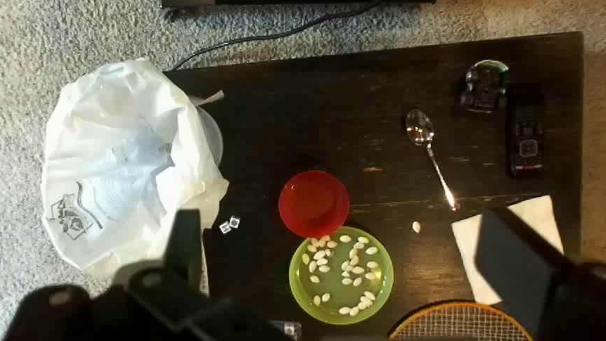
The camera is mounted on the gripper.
Would the red bowl @ (313, 204) go between two walls 8 cm apart? Answer in JSON. Answer: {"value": false}
How far is the spoon @ (432, 152) away from the black remote @ (525, 132) (cm)? Answer in JSON. Answer: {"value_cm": 15.0}
What's the range from the camera to the green bowl @ (335, 291) (cm)? Answer in JSON. Answer: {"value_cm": 94.3}
